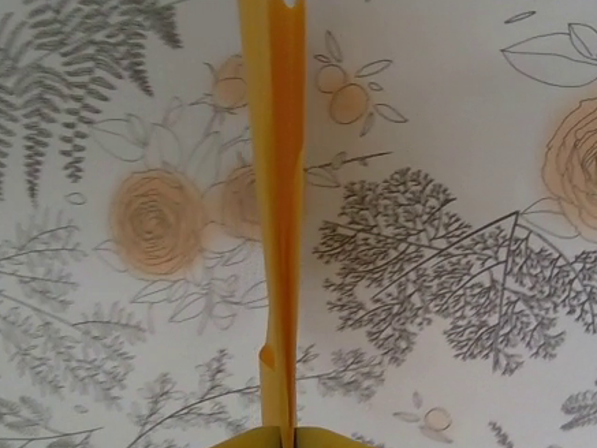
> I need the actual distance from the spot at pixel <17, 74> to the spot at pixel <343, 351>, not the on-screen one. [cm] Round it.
16 cm
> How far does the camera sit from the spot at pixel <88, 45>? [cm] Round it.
20 cm
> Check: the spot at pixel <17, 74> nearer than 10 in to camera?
yes
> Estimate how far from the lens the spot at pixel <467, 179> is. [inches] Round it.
6 in
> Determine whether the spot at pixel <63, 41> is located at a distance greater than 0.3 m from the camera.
no
